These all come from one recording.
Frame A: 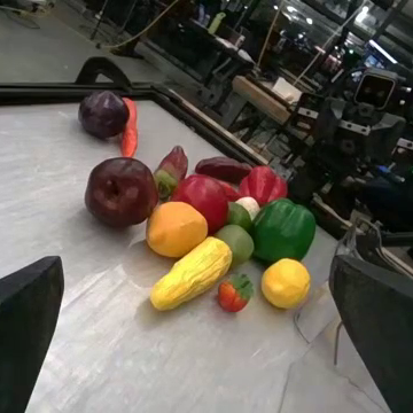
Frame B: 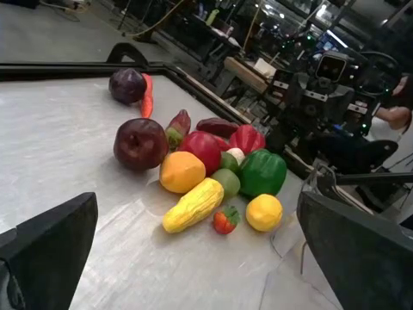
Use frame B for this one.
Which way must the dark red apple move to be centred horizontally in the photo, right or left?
right
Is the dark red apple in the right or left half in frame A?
left
